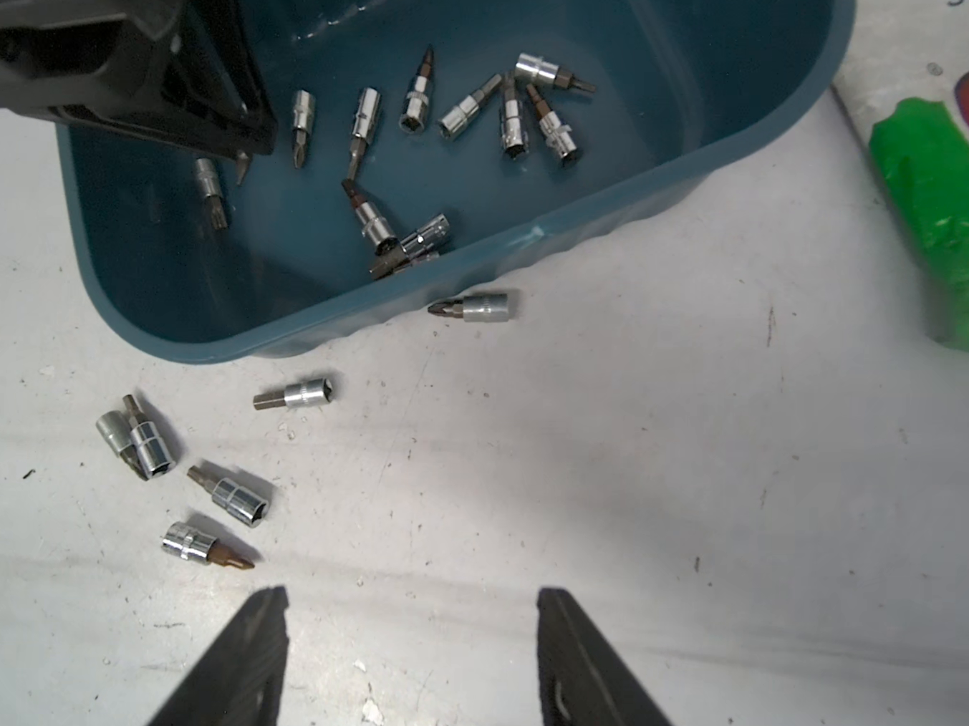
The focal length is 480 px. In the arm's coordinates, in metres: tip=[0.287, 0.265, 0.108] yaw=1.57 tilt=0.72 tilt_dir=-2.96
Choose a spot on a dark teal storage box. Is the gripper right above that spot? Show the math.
Dark teal storage box: at (697, 8)
Spot straight below the gripper: (455, 544)
Error right in the image ≈ 0.100 m
Error up in the image ≈ 0.190 m
Image right, in the arm's axes = (cos(yaw), sin(yaw)) = (cos(1.57), sin(1.57)) = (0.001, 1.000)
Image up, in the arm's axes = (-sin(yaw), cos(yaw)) = (-1.000, 0.001)
Move = error right × image right + error up × image up = 0.100 × (0.001, 1.000) + 0.190 × (-1.000, 0.001) = (-0.190, 0.100) m
Target = tip + move = (0.287, 0.265) + (-0.190, 0.100) = (0.097, 0.365) m
Distance to move = √((-0.190)² + 0.100²) = 0.215 m
Lined up (within 0.02 m)? 0.215 ≥ 0.02, so no
